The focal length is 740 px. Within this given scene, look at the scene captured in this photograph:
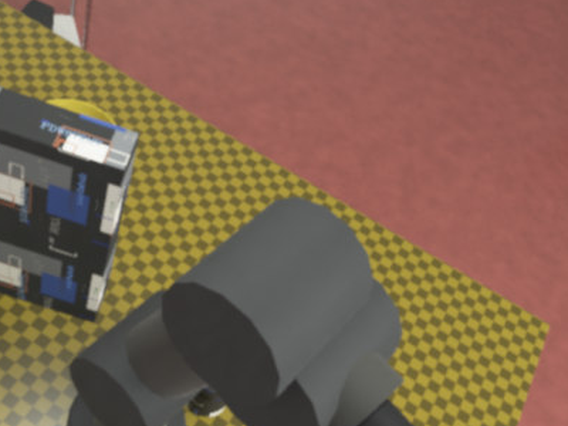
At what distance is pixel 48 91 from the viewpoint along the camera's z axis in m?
1.189

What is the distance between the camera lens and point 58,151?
72.6 centimetres

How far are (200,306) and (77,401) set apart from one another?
42.4 centimetres

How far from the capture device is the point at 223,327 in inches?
19.68

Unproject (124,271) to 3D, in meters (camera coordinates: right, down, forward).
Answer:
(-0.224, 0.082, 1.022)

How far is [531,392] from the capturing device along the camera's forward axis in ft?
7.312

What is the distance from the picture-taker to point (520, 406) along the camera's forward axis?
1.091m

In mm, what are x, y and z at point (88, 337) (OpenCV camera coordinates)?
(-256, 162, 943)

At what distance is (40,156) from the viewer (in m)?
0.736

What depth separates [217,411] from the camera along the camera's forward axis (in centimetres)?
91.5

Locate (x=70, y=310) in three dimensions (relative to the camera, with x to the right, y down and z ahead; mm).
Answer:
(-280, 126, 943)

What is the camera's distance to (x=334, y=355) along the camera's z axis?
1.787 feet

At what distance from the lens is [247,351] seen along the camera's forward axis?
1.630 feet
